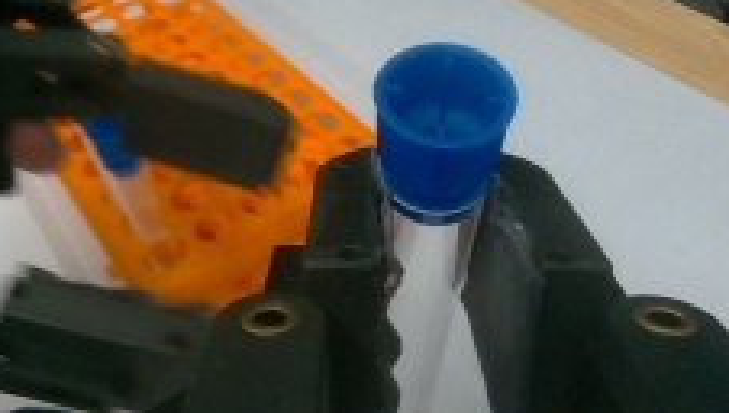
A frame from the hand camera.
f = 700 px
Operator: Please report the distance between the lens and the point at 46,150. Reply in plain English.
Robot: Close to 18.0 cm.
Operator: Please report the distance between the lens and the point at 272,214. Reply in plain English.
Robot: Close to 28.9 cm.
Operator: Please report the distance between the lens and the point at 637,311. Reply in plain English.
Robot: Close to 7.1 cm.
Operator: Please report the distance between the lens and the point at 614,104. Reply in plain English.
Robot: Close to 38.9 cm.
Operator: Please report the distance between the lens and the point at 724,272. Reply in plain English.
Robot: Close to 30.9 cm.
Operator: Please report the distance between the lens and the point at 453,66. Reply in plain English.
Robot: Close to 7.6 cm.
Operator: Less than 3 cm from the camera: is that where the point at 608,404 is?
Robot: no
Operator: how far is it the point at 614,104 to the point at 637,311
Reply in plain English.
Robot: My estimate is 34.3 cm.
